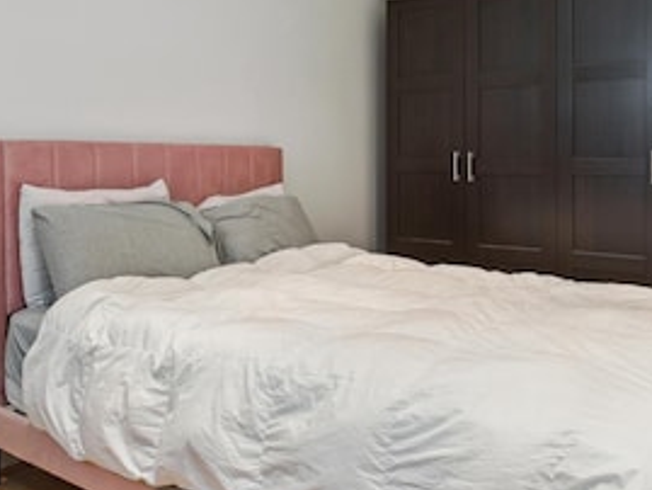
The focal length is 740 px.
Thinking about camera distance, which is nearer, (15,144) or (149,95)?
(15,144)

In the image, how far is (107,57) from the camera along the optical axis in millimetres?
3103

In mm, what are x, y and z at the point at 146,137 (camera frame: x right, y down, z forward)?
(-820, -500, 3311)

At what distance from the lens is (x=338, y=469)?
1703 mm

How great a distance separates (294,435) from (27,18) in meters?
1.99

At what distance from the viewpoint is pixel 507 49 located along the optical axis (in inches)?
158

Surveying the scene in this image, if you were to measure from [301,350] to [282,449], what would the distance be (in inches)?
9.1

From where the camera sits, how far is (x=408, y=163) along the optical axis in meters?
4.51

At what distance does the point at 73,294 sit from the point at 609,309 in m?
1.70

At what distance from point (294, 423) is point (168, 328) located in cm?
53

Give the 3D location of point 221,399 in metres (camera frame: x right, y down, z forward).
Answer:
(-0.27, 0.38, 1.93)

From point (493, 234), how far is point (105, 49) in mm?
2320

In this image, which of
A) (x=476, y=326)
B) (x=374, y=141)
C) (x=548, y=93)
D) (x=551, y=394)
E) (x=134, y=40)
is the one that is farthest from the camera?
(x=374, y=141)

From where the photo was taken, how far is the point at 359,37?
15.2 ft

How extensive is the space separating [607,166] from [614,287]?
131 centimetres

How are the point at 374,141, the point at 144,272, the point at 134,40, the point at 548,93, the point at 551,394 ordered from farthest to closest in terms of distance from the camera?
the point at 374,141
the point at 548,93
the point at 134,40
the point at 144,272
the point at 551,394

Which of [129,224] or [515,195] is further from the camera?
[515,195]

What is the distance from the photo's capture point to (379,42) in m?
4.80

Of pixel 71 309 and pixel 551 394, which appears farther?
pixel 71 309

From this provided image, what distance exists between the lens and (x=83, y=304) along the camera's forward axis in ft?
7.82

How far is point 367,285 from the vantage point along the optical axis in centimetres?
263

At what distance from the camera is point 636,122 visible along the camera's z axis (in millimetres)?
3662

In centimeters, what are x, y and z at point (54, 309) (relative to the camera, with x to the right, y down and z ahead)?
(-89, 20, 244)
